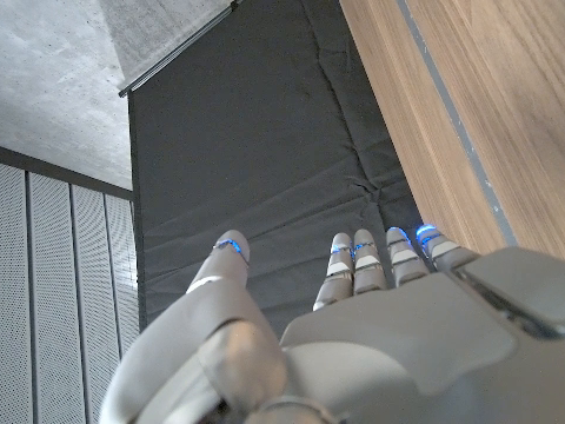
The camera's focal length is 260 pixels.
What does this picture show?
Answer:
A grey robotic hand with glowing blue lights on its fingers reaches toward a wrinkled black cloth, with a wood-grain surface on the right and concrete and perforated panels on the left.
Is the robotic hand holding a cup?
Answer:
No, the robotic hand is not holding a cup.
Is the spot at (556, 118) farther from the camera than the spot at (504, 55), or is it the other way around?
Answer:
The spot at (504, 55).
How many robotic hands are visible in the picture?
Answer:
There is one robotic hand.
